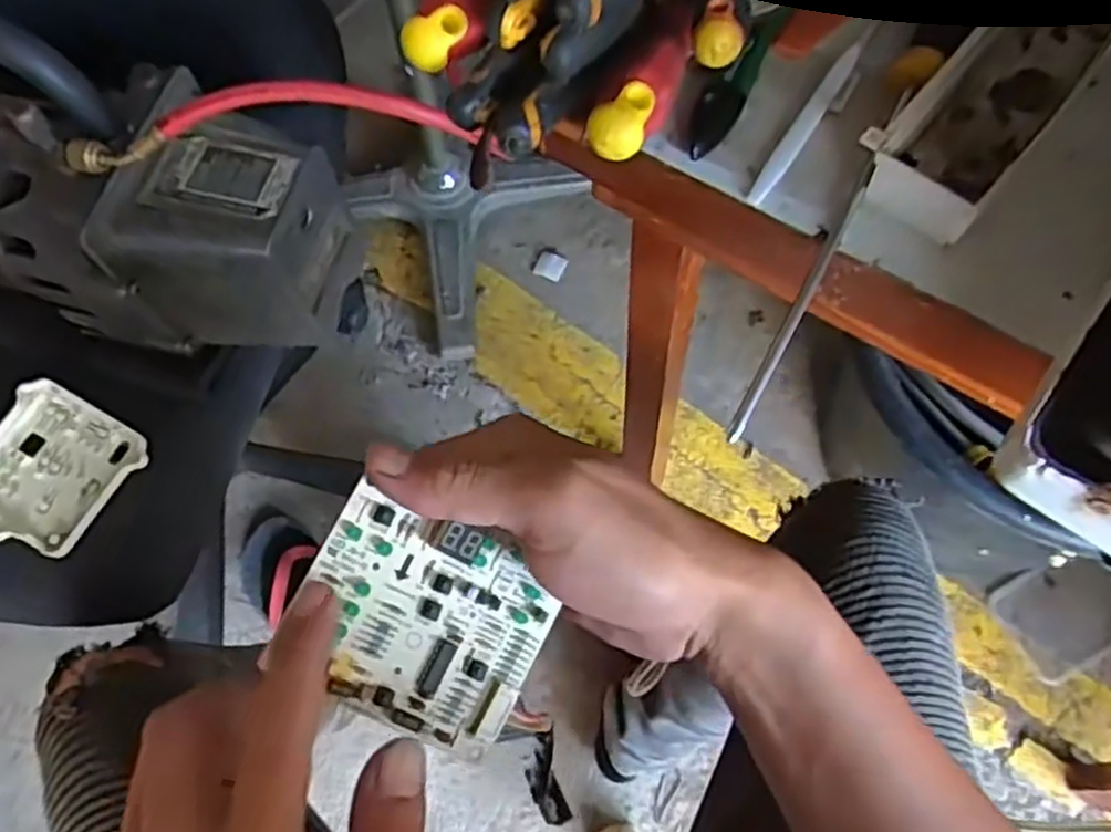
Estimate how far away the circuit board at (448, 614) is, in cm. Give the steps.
Endpoints: (308, 568), (529, 672)
True size ≈ 8.7 cm
Size in the image = √((529 - 308)² + (672 - 568)²) = 244 px
Focal length ≈ 820 px
Distance = focal length · true size / size in the image = 820 · 8.7 / 244 = 29.2 cm
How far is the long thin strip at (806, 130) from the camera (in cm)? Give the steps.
Endpoints: (861, 43), (750, 205)
True size ≈ 9.6 cm
Size in the image = √((861 - 750)² + (205 - 43)²) = 196 px
Distance = focal length · true size / size in the image = 820 · 9.6 / 196 = 40.2 cm
